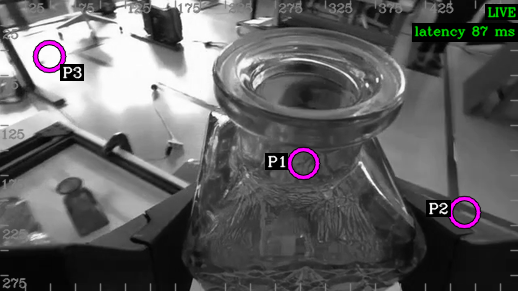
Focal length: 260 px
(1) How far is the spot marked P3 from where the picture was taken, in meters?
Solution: 2.72 meters
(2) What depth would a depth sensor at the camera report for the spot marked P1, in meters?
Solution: 0.07 meters
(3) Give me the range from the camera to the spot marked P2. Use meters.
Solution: 1.72 meters
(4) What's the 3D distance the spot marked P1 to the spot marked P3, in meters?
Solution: 3.61 meters
